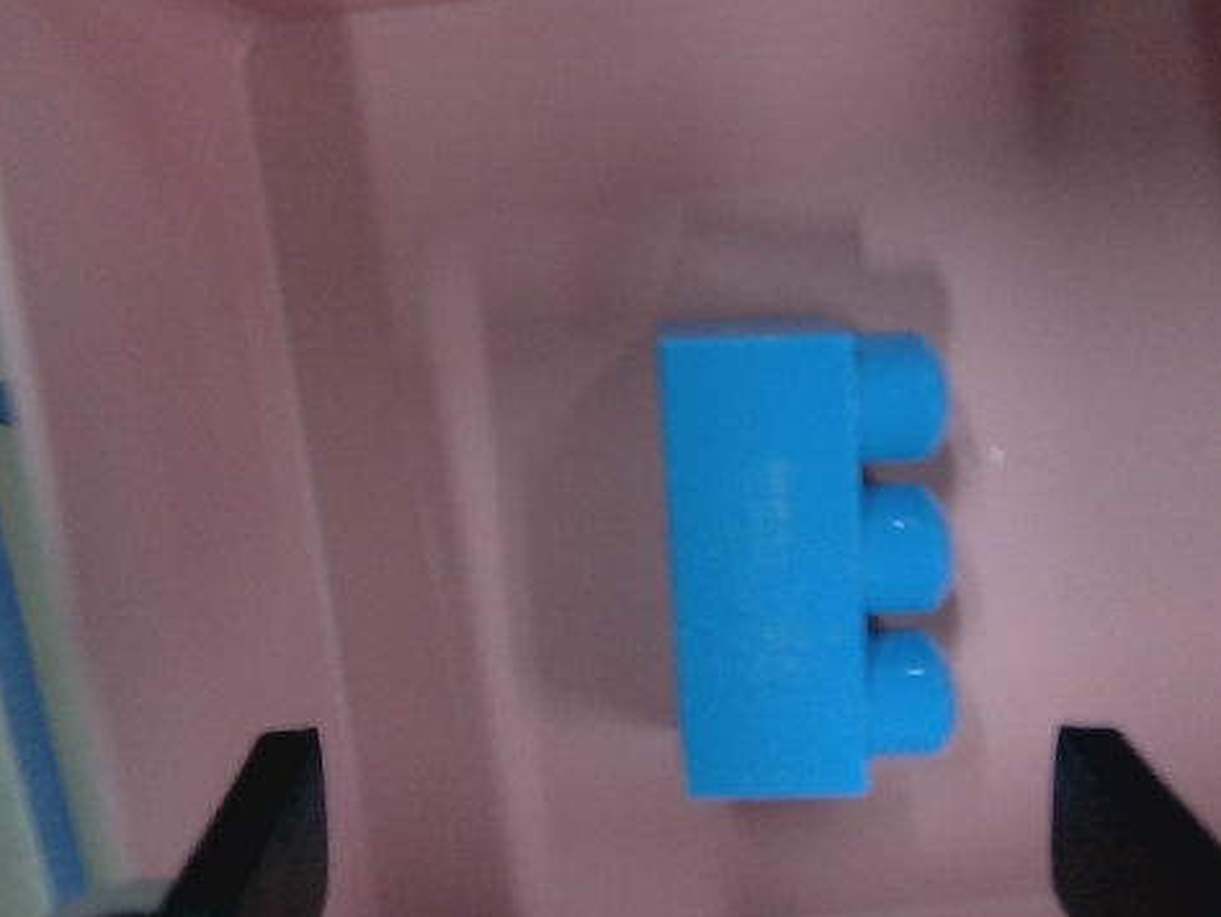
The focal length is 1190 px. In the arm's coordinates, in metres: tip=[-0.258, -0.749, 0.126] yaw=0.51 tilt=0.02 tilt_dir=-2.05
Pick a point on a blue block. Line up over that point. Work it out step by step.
Blue block: at (792, 552)
Spot straight below the gripper: (668, 530)
Error right in the picture ≈ 0.026 m
Error up in the picture ≈ -0.004 m
Picture right, in the arm's axes = (cos(yaw), sin(yaw)) = (cos(0.51), sin(0.51)) = (0.873, 0.488)
Picture up, in the arm's axes = (-sin(yaw), cos(yaw)) = (-0.488, 0.873)
Move = error right × picture right + error up × picture up = 0.026 × (0.873, 0.488) + (-0.004) × (-0.488, 0.873) = (0.025, 0.009) m
Goal = tip + move = (-0.258, -0.749) + (0.025, 0.009) = (-0.233, -0.740) m
Distance to move = √(0.025² + 0.009²) = 0.027 m
Lined up before the move (within 0.02 m)? 0.027 ≥ 0.02, so no
